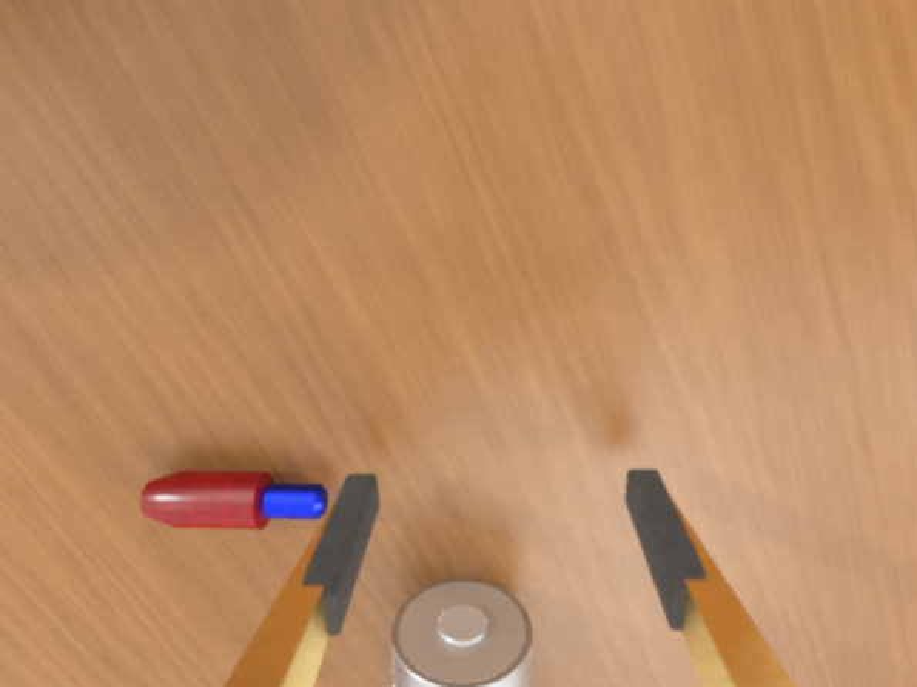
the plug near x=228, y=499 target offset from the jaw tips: left: 0.060 meters, down: 0.003 meters, back: 0.001 meters
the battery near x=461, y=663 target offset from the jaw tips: left: 0.009 meters, down: 0.035 meters, back: 0.016 meters
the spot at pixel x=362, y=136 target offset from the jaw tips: left: 0.027 meters, up: 0.072 meters, forward: 0.012 meters
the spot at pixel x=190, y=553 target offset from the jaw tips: left: 0.080 meters, down: 0.027 meters, forward: 0.011 meters
